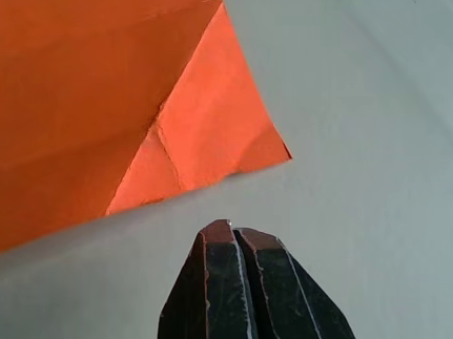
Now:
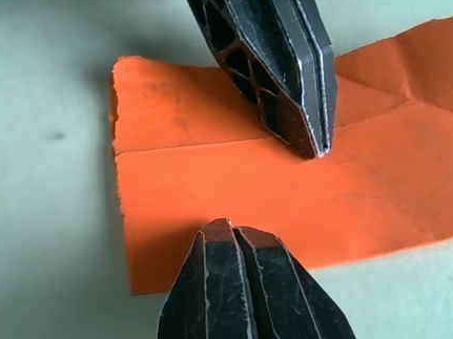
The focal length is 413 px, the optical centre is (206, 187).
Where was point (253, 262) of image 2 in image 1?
on the gripper
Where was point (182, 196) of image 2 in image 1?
out of view
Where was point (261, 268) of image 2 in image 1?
on the gripper
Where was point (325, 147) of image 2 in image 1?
moved
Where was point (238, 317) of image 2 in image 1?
on the gripper
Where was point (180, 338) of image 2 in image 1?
on the gripper
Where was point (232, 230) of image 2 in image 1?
on the gripper
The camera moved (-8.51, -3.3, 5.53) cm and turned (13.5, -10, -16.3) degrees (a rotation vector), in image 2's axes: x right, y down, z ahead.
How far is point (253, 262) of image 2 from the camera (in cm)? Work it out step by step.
In image 1: it moves with the camera, so can't triangulate
Depth ≈ 7.5 cm
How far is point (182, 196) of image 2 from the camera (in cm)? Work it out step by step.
In image 1: out of view, so can't triangulate
Depth ≈ 10.8 cm
